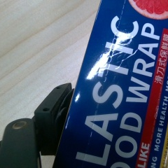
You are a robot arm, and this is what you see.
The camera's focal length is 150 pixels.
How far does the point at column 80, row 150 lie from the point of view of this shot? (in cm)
5.8 centimeters
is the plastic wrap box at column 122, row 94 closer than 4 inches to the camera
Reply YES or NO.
YES
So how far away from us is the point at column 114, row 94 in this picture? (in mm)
61 millimeters
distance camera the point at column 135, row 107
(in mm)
60 millimeters
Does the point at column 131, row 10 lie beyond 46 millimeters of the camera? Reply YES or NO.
YES
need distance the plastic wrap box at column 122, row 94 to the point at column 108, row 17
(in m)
0.036 meters
